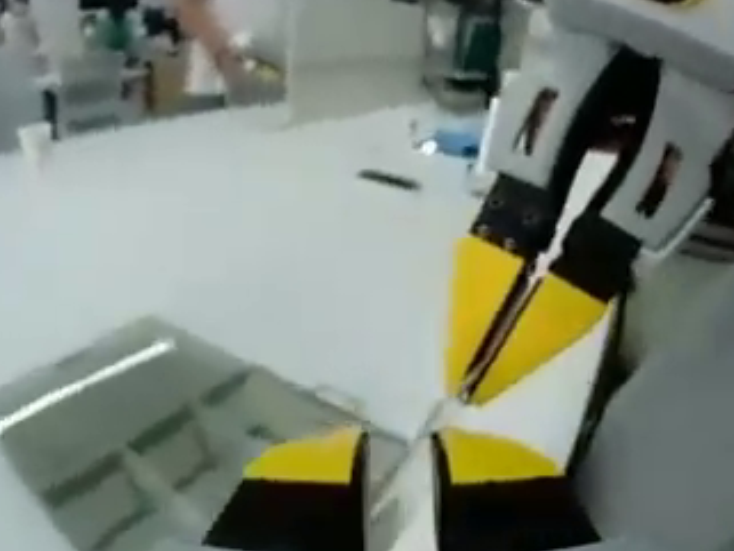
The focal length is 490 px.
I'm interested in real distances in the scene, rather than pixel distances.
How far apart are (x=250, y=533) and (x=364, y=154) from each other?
950mm

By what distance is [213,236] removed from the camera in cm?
57.0

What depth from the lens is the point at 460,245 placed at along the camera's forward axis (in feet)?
0.469

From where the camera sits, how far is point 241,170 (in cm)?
82.1

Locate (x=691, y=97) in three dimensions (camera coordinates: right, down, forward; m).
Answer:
(0.103, -0.054, 0.121)

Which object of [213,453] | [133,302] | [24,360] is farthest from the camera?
[133,302]

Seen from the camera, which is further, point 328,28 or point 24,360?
point 328,28

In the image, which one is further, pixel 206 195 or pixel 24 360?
pixel 206 195

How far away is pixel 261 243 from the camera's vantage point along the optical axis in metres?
0.565

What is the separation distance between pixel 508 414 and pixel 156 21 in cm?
474.7

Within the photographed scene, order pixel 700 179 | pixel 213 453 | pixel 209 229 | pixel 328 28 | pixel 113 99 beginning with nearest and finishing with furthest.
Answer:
1. pixel 700 179
2. pixel 213 453
3. pixel 209 229
4. pixel 328 28
5. pixel 113 99

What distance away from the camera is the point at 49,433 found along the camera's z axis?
24.0 cm

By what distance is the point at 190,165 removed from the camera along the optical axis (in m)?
0.827

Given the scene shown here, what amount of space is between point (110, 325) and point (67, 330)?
0.042 metres

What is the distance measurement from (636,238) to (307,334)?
1.042 ft

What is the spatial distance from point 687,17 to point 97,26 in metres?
4.435

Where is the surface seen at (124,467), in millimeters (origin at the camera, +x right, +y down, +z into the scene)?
(-127, 104, 218)

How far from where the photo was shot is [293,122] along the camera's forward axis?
1.199 metres

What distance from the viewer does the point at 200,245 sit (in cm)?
54.3

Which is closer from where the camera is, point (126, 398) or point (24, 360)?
point (126, 398)

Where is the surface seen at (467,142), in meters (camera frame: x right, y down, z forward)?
(0.229, -0.300, 1.061)

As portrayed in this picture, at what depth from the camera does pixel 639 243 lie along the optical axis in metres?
0.125
